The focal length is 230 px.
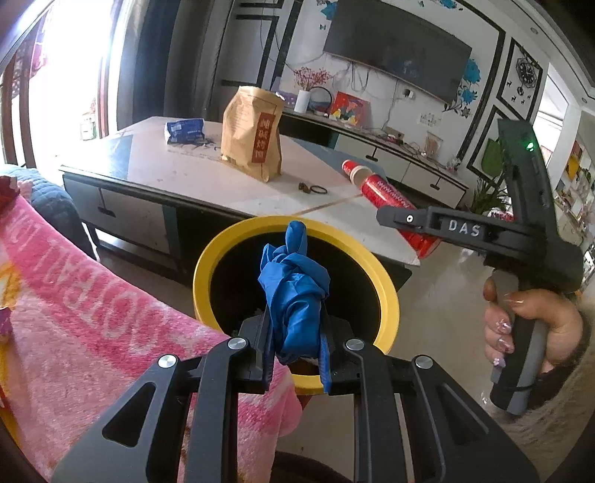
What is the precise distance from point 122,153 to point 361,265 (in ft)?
2.83

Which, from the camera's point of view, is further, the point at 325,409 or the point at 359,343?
the point at 325,409

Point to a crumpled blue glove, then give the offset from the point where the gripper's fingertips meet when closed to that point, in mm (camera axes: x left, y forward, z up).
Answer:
(293,293), offset (1, -33, 14)

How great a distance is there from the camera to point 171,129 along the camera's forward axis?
0.70 meters

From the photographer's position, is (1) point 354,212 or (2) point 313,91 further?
(2) point 313,91

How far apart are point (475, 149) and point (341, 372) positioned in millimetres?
2603

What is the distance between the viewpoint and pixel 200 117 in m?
1.71

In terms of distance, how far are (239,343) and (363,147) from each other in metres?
1.82

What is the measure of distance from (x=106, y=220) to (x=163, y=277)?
1.061 ft

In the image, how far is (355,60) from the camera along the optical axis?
1.42m

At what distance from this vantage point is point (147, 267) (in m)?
0.76

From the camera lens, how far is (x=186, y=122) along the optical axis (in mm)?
738

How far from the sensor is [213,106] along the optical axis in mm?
1757

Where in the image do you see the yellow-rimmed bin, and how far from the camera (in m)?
[386,297], 0.299 m

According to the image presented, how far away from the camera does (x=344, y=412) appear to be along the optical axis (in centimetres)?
58.1

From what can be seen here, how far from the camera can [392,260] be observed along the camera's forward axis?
512mm

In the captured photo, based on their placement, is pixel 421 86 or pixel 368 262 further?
pixel 421 86

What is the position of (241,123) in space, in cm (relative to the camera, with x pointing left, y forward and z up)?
(14.9, 54.7, 33.0)

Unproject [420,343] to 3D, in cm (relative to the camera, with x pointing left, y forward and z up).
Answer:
(-57.3, 87.5, -45.6)
